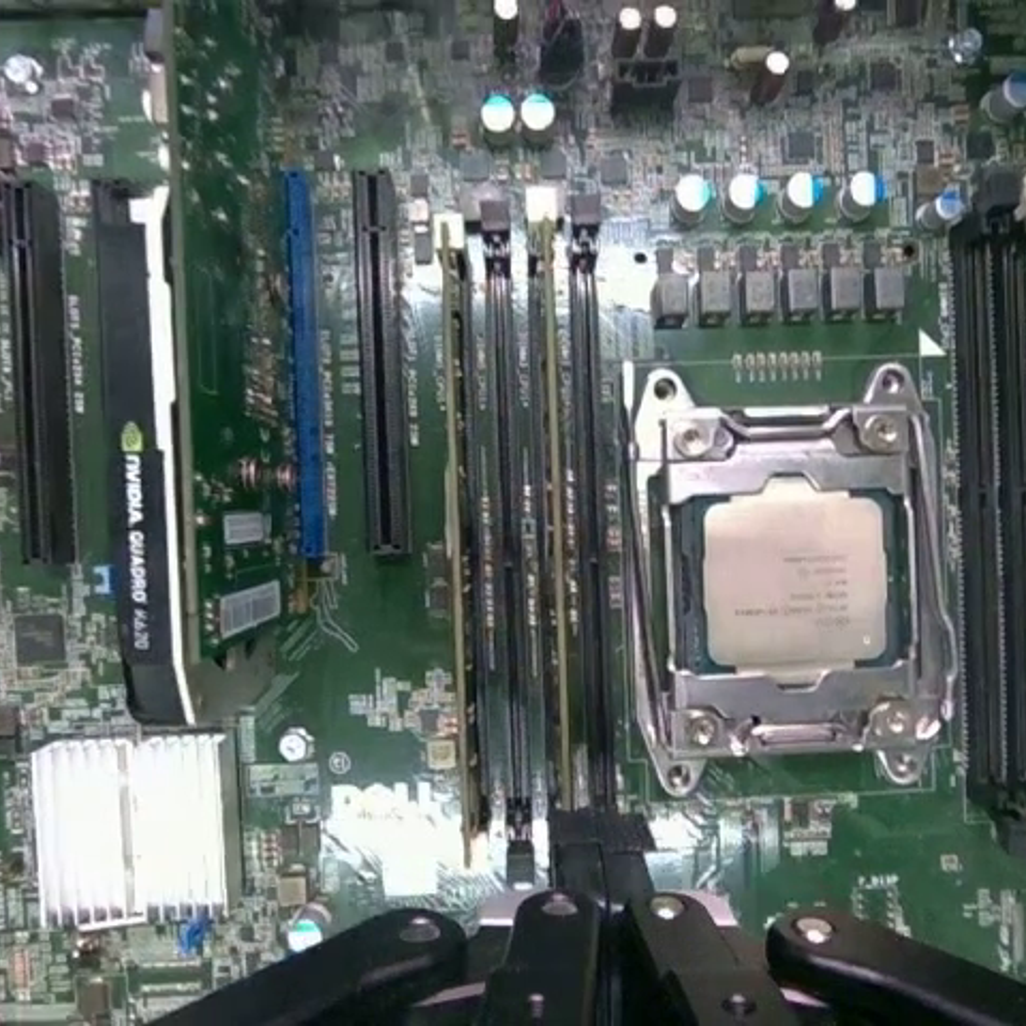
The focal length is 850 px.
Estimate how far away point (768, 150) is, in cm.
20.5
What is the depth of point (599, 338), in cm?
20.5
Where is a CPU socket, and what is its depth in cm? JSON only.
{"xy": [791, 567], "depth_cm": 20.0}
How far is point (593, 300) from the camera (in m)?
0.203
